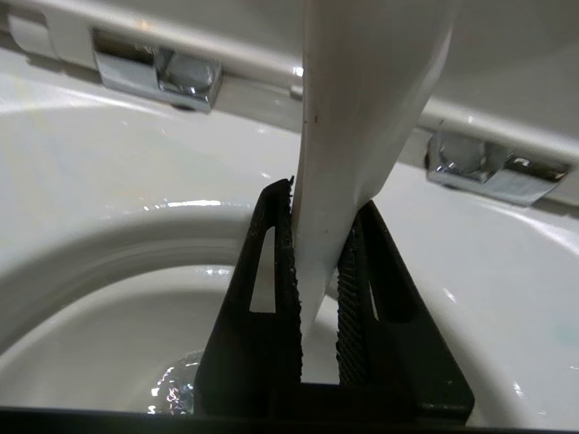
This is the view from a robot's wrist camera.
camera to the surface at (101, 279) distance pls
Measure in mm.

209 mm

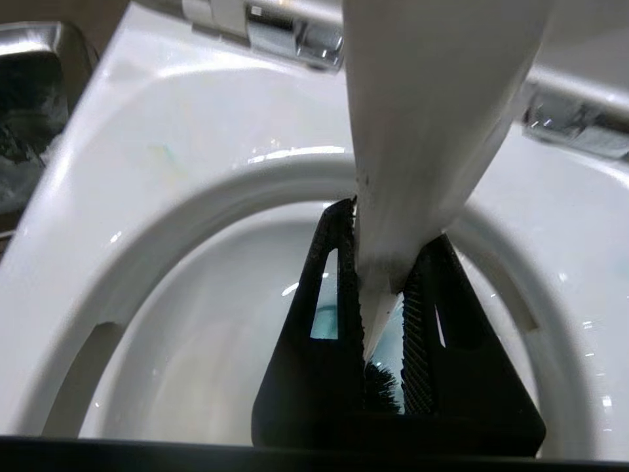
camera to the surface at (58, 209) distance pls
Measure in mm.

244 mm

